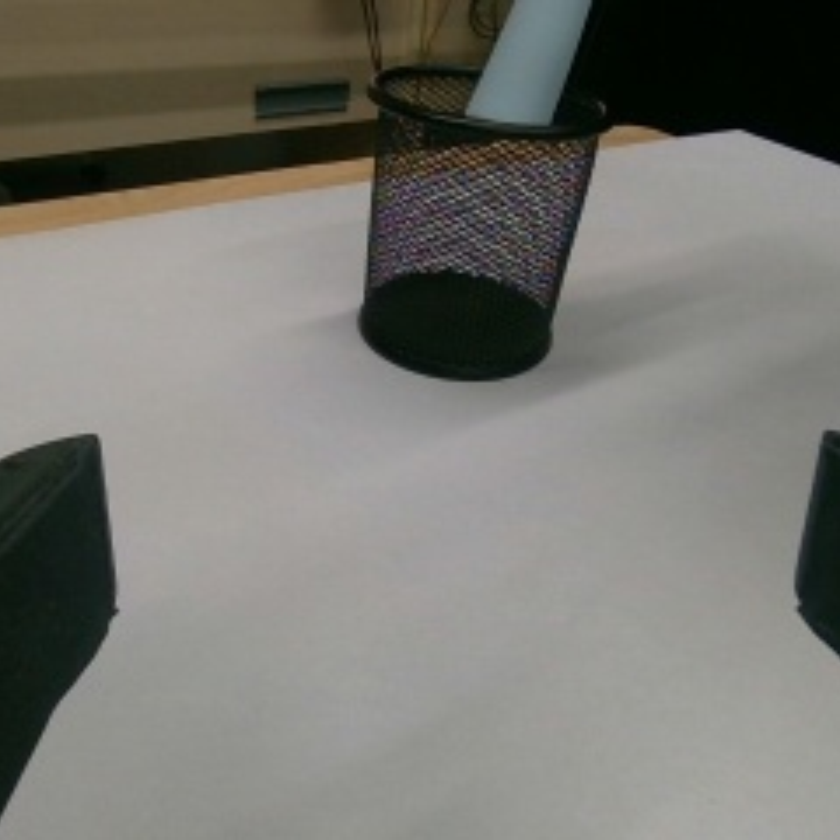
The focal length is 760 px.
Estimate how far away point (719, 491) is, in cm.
25.5
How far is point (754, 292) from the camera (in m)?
0.382
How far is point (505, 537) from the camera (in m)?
0.231
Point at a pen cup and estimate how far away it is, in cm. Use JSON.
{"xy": [481, 183], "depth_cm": 25.8}
